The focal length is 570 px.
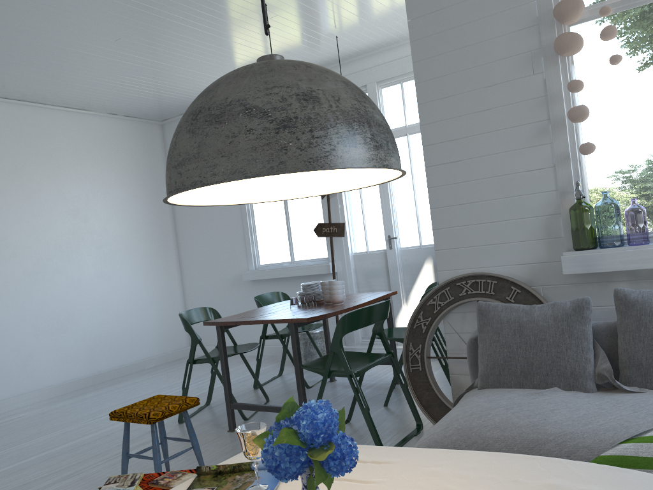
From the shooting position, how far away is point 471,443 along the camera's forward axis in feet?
8.35

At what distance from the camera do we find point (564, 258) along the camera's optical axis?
133 inches

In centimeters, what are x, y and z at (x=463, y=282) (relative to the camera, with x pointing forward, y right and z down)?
(384, 93, 18)

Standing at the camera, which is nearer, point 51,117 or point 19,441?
point 19,441

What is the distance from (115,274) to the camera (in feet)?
25.8

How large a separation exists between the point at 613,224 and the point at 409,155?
5.13 meters

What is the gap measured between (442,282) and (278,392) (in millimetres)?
2593

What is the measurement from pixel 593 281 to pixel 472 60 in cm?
162

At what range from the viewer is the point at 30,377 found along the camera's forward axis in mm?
6773

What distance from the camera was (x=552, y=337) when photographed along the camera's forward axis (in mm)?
3007

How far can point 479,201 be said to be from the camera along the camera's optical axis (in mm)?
3812

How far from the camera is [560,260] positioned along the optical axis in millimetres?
3556

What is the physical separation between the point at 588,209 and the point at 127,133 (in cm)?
628

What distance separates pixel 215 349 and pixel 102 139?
406 centimetres

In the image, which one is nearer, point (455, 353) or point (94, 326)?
point (455, 353)

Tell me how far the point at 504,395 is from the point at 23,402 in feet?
19.4

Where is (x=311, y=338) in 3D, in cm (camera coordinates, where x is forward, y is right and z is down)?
(643, -17, 95)

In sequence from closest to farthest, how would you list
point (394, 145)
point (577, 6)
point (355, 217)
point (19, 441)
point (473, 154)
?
1. point (394, 145)
2. point (577, 6)
3. point (473, 154)
4. point (19, 441)
5. point (355, 217)

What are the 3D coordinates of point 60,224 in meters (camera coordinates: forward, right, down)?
(7.28, -3.42, -0.40)

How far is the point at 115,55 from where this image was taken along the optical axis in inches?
231

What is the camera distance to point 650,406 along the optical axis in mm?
2520

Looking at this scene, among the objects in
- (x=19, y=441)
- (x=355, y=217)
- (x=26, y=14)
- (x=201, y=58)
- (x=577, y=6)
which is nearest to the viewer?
(x=577, y=6)

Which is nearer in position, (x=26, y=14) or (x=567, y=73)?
(x=567, y=73)
